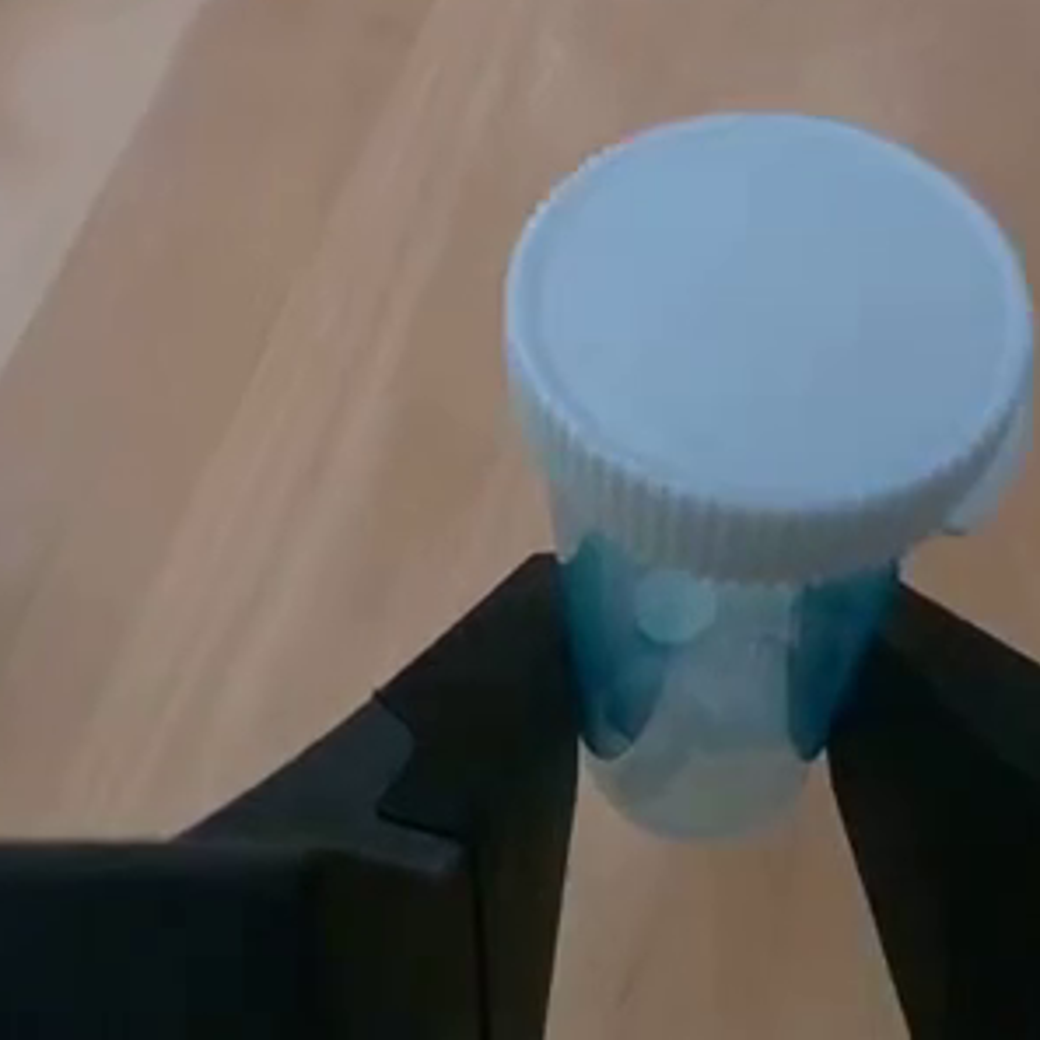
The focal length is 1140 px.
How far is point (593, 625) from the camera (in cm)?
8.0
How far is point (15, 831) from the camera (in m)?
0.171
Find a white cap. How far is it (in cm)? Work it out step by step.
Location: (768, 292)
Endpoints: (509, 348), (1031, 348)
Size in the image = 1031 - 509 = 522 px
True size ≈ 2.4 cm
Distance = focal length · true size / size in the image = 1140 · 2.4 / 522 = 5.2 cm
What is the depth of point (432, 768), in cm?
6.6
